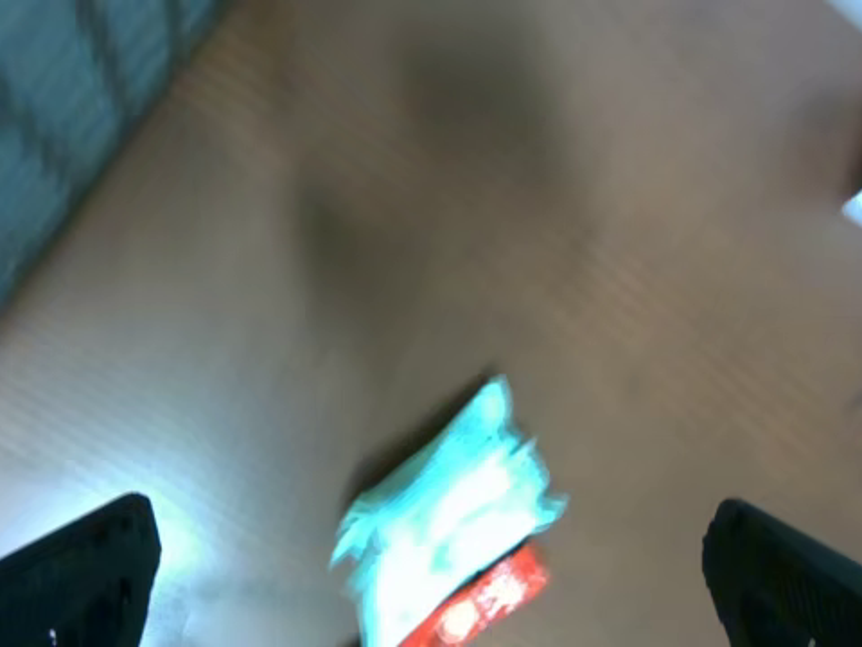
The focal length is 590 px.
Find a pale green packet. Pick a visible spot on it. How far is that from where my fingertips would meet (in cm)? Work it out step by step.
Where the fingertips would meet: pixel (419, 530), depth ≈ 9.5 cm
Pale green packet: pixel (462, 502), depth ≈ 29.9 cm
Forward = object depth − fingertip depth = 29.9 − 9.5 = 20.4 cm
Right of the fingertips ≈ 2.0 cm
Down from the fingertips ≈ 5.8 cm
Distance = √(forward² + right² + down²) = √(20.4² + 2.0² + 5.8²) = 21.3 cm
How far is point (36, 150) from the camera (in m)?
0.191
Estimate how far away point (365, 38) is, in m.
0.326
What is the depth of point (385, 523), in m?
0.297
